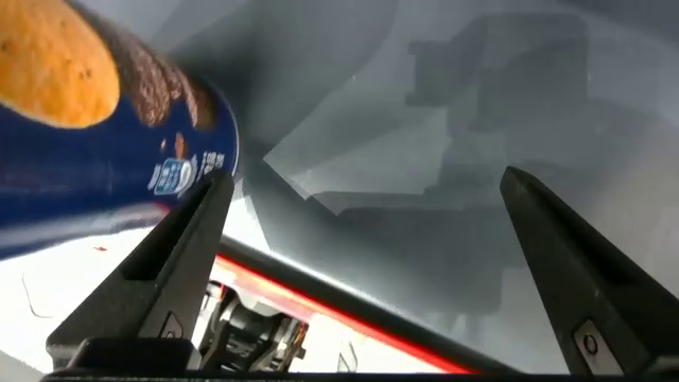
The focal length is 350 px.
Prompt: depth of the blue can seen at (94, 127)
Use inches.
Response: Somewhere near 2.9in.

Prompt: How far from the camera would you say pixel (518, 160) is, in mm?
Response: Close to 137mm.

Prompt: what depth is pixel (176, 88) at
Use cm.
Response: Close to 10.7cm.

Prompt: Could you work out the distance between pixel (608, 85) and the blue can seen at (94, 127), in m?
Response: Around 0.171m, point to point.

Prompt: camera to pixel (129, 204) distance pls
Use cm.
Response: About 9.3cm from the camera.

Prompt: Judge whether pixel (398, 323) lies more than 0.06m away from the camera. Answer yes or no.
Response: yes

